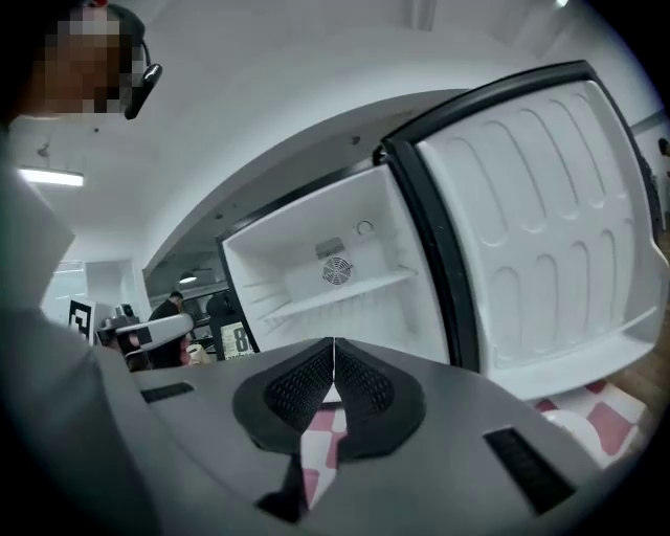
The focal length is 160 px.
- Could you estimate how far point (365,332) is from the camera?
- roughly 18.8in
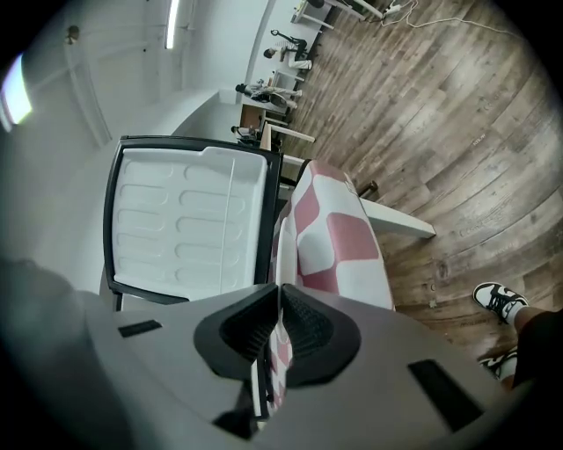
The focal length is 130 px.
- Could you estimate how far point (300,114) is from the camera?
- roughly 94.7in
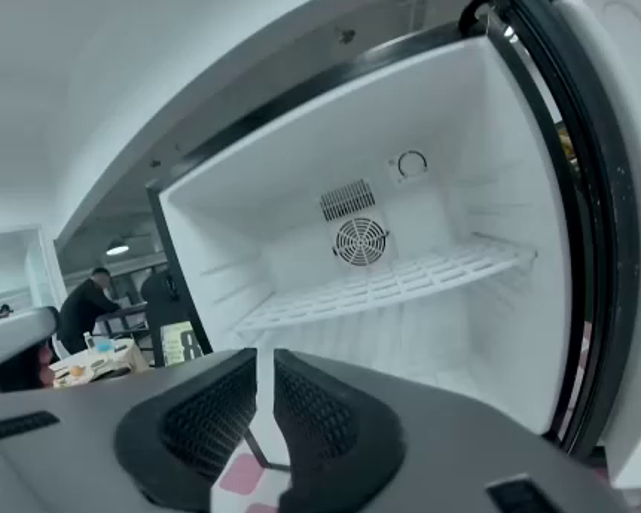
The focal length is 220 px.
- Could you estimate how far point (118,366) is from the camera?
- roughly 34.8in
